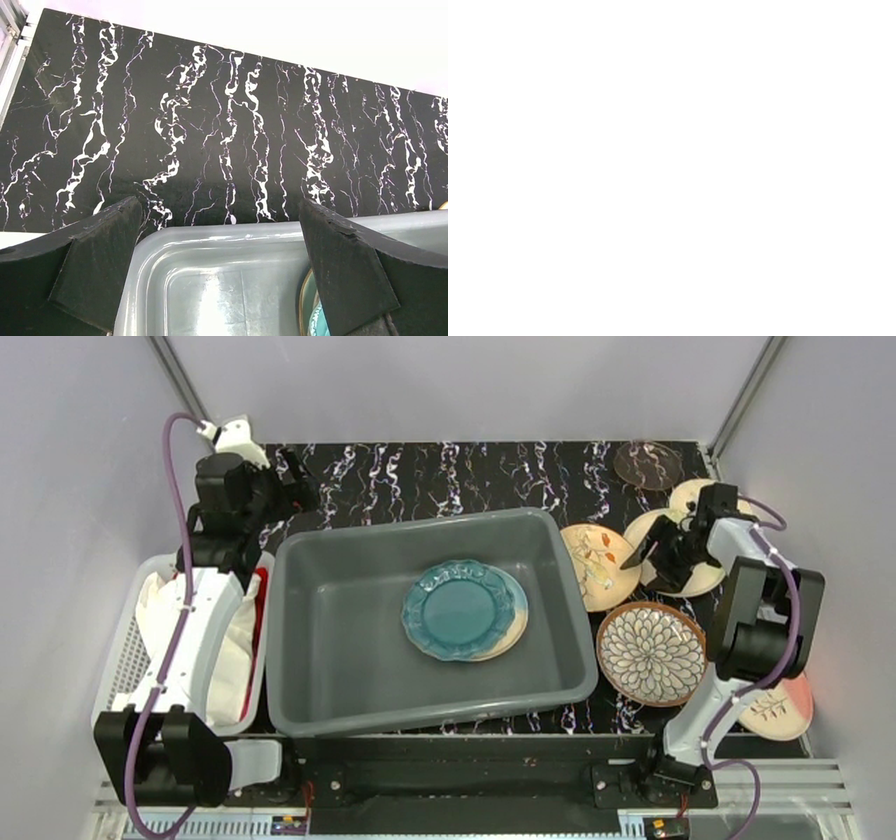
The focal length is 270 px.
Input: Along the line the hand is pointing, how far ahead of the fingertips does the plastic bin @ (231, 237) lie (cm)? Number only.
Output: 4.1
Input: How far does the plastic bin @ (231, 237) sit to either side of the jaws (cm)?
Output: 0.8 right
